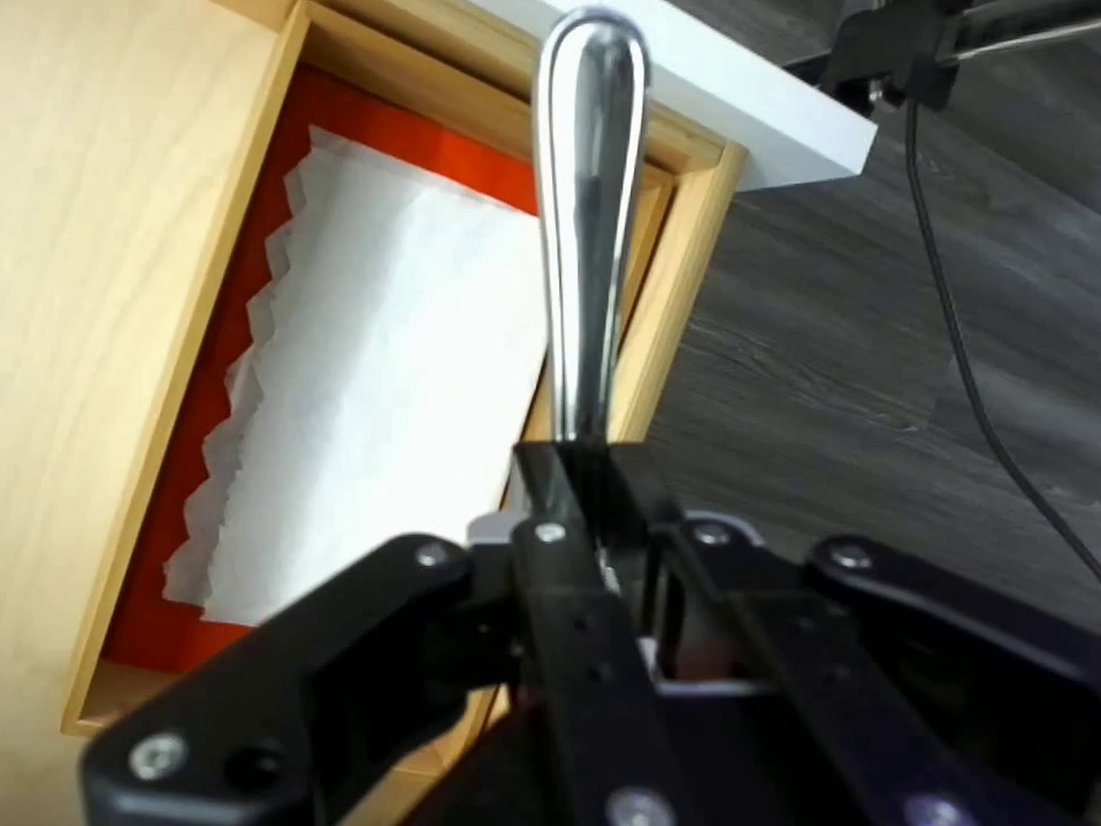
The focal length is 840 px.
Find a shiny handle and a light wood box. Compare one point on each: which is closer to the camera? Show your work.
Shiny handle: pixel (593, 53), depth ≈ 15.9 cm
Light wood box: pixel (429, 55), depth ≈ 29.2 cm
Comparison: 15.9 < 29.2
Closer: shiny handle
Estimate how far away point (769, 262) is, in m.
1.29
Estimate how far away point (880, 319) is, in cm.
137.6
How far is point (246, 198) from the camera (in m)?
0.27
